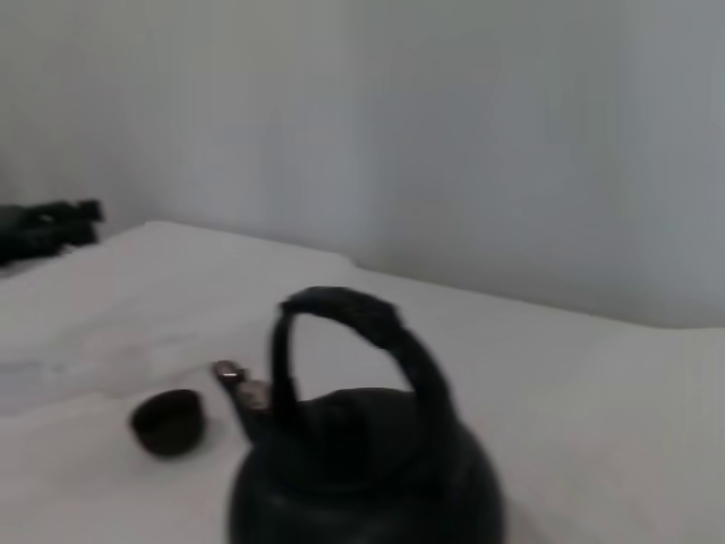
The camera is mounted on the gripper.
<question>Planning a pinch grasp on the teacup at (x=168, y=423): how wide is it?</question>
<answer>4.7 cm</answer>
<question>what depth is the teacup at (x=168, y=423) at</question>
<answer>48.8 cm</answer>
